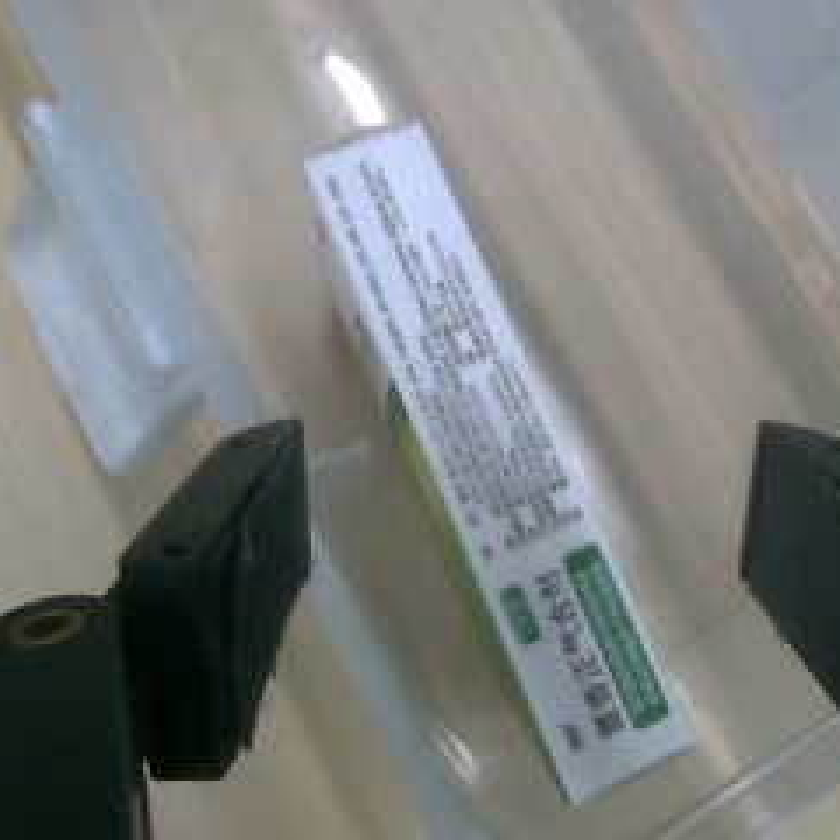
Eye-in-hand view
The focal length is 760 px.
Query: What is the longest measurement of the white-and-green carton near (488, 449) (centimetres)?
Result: Approximately 13.8 cm
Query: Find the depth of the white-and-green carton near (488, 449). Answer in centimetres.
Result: Approximately 15.1 cm
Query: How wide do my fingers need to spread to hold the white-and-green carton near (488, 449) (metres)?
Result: Approximately 0.029 m
